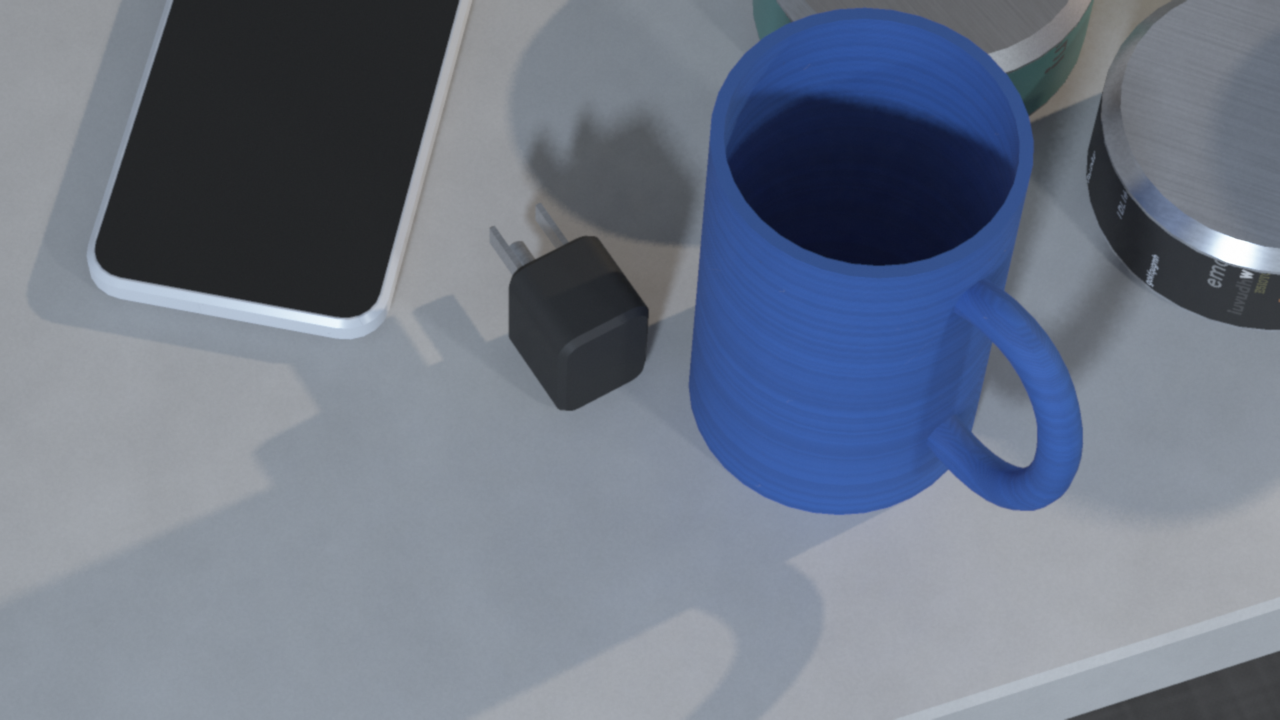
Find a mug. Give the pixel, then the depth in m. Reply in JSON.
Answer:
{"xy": [867, 342], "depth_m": 0.772}

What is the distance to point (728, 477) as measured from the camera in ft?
2.771

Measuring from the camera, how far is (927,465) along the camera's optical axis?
833 mm

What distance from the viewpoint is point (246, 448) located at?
0.845 metres

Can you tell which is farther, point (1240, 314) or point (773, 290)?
point (1240, 314)

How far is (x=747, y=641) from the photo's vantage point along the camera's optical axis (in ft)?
2.701

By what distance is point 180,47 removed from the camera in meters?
0.892

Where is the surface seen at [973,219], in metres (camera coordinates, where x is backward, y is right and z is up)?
(-0.820, 0.076, 0.032)

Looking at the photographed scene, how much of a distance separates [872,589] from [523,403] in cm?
9.5

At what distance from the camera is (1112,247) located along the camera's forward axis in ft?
2.867

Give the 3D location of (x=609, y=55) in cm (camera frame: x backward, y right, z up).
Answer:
(-90.4, -0.8, 7.7)

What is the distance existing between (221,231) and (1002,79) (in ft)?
0.665

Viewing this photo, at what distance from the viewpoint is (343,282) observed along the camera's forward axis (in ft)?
2.817

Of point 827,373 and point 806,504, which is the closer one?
point 827,373

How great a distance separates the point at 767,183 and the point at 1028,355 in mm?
95

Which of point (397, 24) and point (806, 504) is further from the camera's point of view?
point (397, 24)

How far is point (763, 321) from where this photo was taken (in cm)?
77.9

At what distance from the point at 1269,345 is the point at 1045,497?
10.5 centimetres
